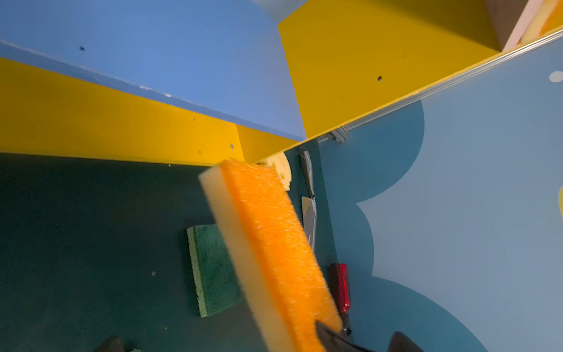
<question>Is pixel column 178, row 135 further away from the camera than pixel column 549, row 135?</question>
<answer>no</answer>
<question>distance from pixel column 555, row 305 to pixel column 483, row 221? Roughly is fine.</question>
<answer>20 centimetres</answer>
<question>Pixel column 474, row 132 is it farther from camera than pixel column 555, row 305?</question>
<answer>yes</answer>
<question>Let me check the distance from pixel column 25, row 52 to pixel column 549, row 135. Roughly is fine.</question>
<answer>94 centimetres</answer>
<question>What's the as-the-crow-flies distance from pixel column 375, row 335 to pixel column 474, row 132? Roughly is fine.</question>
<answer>59 centimetres</answer>
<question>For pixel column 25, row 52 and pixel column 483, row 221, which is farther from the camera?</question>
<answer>pixel column 483, row 221</answer>
